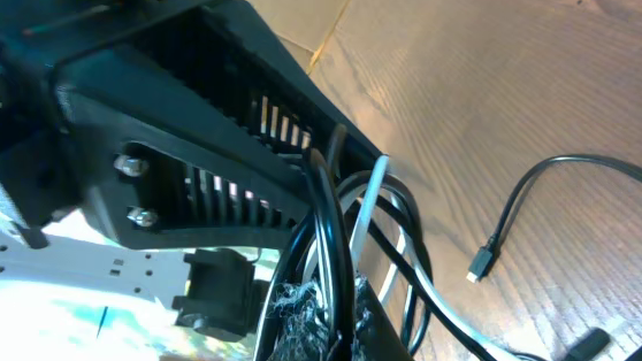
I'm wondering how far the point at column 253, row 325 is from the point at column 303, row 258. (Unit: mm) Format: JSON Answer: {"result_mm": 352}
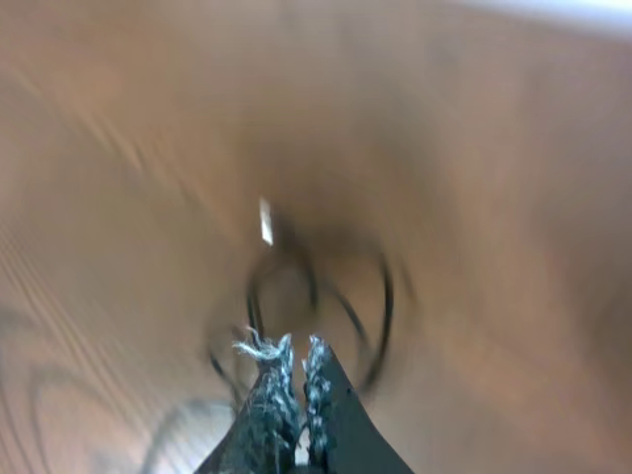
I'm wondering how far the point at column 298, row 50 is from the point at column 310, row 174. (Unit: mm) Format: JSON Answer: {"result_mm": 164}
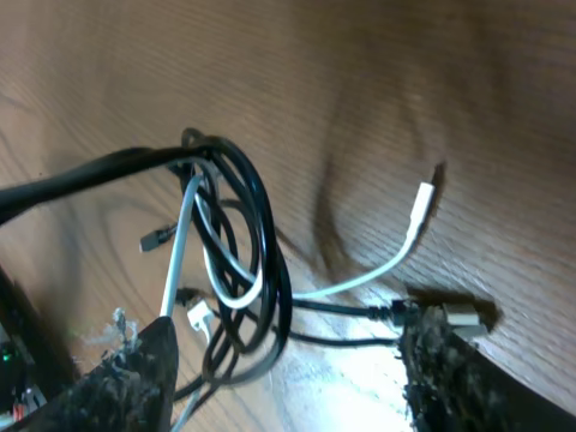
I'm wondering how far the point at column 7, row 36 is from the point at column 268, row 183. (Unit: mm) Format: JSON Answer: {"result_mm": 434}
